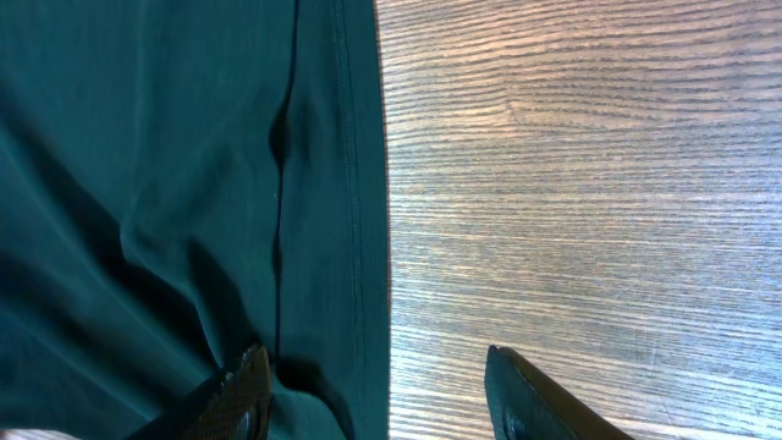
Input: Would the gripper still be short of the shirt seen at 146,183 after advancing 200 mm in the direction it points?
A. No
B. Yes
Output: A.
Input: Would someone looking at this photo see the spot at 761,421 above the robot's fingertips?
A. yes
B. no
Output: B.
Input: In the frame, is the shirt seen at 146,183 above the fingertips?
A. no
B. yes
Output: B.
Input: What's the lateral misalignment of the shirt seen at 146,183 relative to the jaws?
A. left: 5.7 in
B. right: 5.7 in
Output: A.
